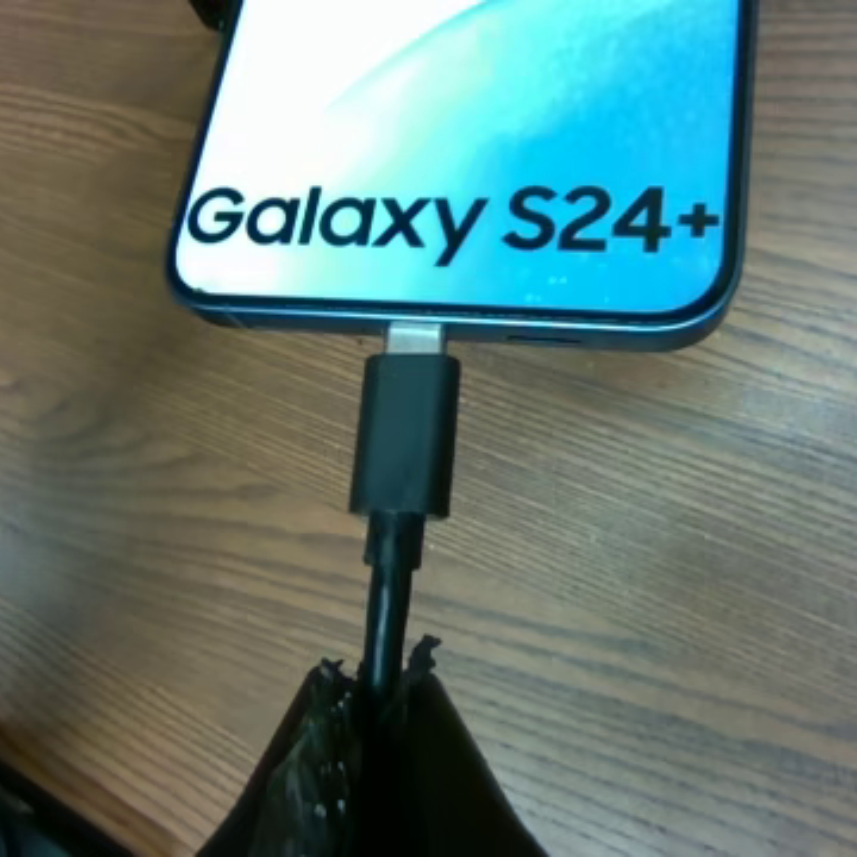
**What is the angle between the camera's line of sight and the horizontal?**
Around 69°

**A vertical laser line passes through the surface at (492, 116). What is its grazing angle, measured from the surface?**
Around 75°

